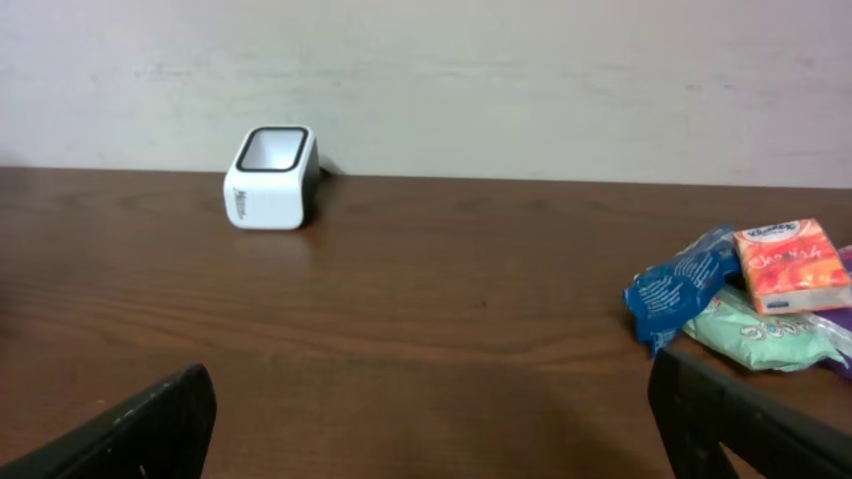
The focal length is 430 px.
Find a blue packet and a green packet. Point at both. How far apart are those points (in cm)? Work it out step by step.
Blue packet: pixel (679, 300), depth ≈ 31.4 cm
Green packet: pixel (764, 331), depth ≈ 30.2 cm
Gap in the image plane ≈ 5.8 cm
Depth gap = 31.4 − 30.2 = 1.2 cm
Total distance = √(gap in the image plane² + depth gap²) = √(5.8² + 1.2²) = 5.9 cm
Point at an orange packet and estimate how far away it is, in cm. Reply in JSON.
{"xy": [792, 264], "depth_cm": 32.1}
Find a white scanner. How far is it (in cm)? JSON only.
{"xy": [270, 178], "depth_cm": 45.6}
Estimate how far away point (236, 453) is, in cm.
26.0
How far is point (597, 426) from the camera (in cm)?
27.3
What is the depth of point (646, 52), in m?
0.51
